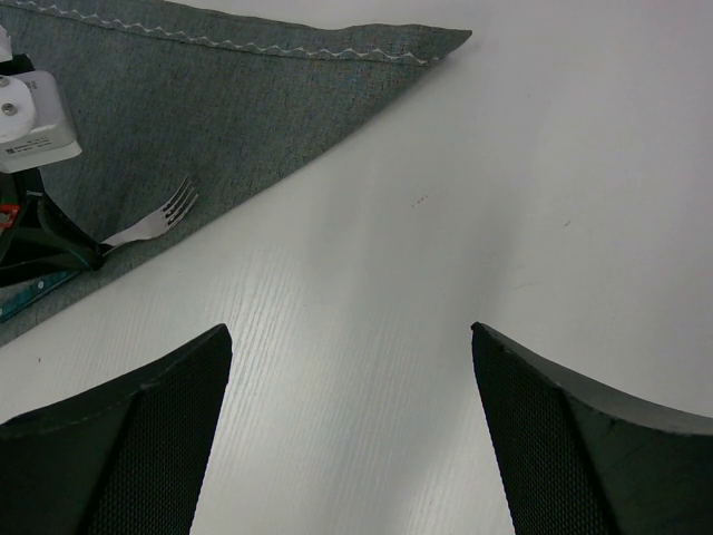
<question>Could you check which is nearer to the camera, pixel (286, 172) or pixel (568, 407)?</question>
<answer>pixel (568, 407)</answer>
<question>Along the optical axis, what's the offset from pixel (26, 90) to pixel (585, 279) in centimetres? A rough figure will do.</question>
<answer>about 10cm</answer>
<question>For pixel (690, 404) and pixel (69, 134), which is farther from the camera?</question>
<answer>pixel (690, 404)</answer>
<question>I want to know how far pixel (516, 116) is from the camera. (Unit: centimetres) A rough figure will do.</question>
<answer>about 32cm</answer>
<question>Judging from the image, how far is pixel (69, 134) from pixel (568, 407) in centimetres? A rough figure will do.</question>
<answer>about 25cm</answer>
